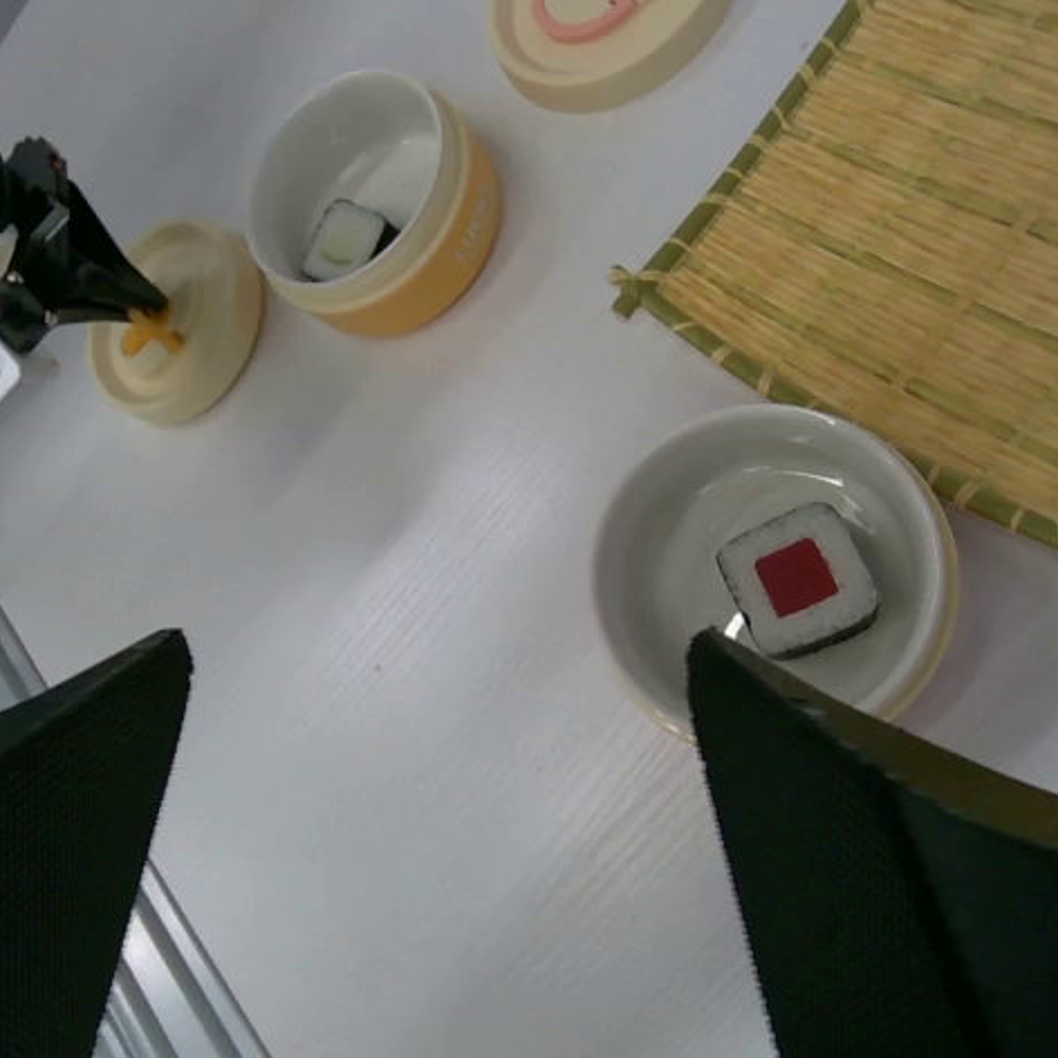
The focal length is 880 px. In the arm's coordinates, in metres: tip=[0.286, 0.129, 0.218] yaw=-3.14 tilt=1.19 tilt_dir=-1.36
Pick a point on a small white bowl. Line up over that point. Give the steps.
Small white bowl: at (740, 465)
Spot straight below the gripper: (650, 704)
Gap right in the picture ≈ 0.030 m
Gap up in the picture ≈ 0.085 m
Picture right, in the arm's axes = (cos(yaw), sin(yaw)) = (cos(-3.14), sin(-3.14)) = (-1.000, -0.002)
Picture up, in the arm's axes = (-sin(yaw), cos(yaw)) = (0.002, -1.000)
Move = gap right × picture right + gap up × picture up = 0.030 × (-1.000, -0.002) + 0.085 × (0.002, -1.000) = (-0.030, -0.085) m
Goal = tip + move = (0.286, 0.129) + (-0.030, -0.085) = (0.256, 0.044) m
Length of the move = √((-0.030)² + (-0.085)²) = 0.090 m
Lined up before the move (within 0.02 m)? 0.090 ≥ 0.02, so no
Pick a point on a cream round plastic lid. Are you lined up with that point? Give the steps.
Cream round plastic lid: at (581, 48)
Spot straight below the gripper: (650, 704)
Gap right in the picture ≈ -0.024 m
Gap up in the picture ≈ 0.298 m
Picture right, in the arm's axes = (cos(yaw), sin(yaw)) = (cos(-3.14), sin(-3.14)) = (-1.000, -0.002)
Picture up, in the arm's axes = (-sin(yaw), cos(yaw)) = (0.002, -1.000)
Move = gap right × picture right + gap up × picture up = -0.024 × (-1.000, -0.002) + 0.298 × (0.002, -1.000) = (0.025, -0.298) m
Goal = tip + move = (0.286, 0.129) + (0.025, -0.298) = (0.311, -0.169) m
Length of the move = √(0.025² + (-0.298)²) = 0.299 m
Lined up (within 0.02 m)? 0.299 ≥ 0.02, so no
